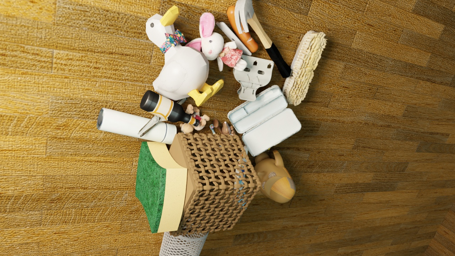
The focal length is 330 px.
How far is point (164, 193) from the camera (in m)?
0.95
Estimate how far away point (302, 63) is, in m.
1.13
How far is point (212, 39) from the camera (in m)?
0.93
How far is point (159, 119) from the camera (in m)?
0.98
